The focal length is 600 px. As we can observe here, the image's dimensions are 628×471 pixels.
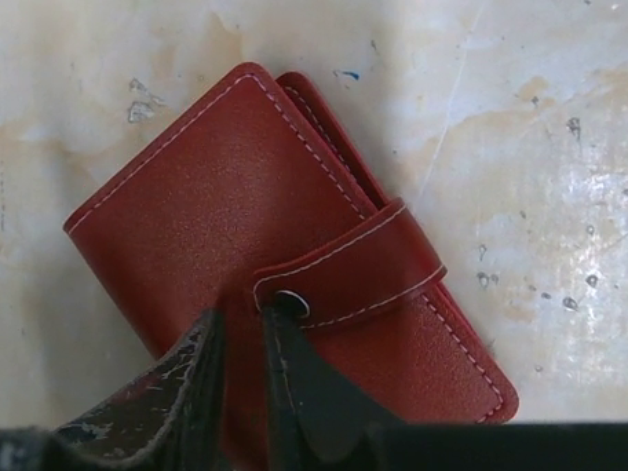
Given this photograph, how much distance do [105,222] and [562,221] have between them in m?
0.113

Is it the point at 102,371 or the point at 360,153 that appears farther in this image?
the point at 102,371

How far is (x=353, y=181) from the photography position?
0.141 metres

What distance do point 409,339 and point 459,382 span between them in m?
0.016

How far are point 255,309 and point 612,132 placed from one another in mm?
93

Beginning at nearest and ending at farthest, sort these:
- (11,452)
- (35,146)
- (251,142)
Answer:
(11,452) < (251,142) < (35,146)

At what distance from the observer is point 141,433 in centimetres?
7.2

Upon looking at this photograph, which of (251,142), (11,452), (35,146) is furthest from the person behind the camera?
(35,146)

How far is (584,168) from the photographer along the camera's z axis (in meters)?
0.145

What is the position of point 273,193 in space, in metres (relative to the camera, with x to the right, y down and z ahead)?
(-0.010, -0.010, 0.143)

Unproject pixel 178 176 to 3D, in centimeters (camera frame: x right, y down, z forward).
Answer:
(-3.4, -1.4, 14.5)

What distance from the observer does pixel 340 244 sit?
13.9cm

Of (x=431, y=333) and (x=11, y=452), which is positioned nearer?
(x=11, y=452)

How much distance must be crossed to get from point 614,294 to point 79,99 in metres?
0.150

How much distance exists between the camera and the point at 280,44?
0.152 m

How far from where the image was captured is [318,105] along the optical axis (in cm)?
15.0

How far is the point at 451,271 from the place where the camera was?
156 mm

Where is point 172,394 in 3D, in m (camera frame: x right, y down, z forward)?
(-0.021, 0.024, 0.088)

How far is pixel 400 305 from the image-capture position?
141 mm

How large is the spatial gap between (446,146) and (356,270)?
0.128 feet

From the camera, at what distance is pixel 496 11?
142 millimetres

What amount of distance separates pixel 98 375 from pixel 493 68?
0.143 m
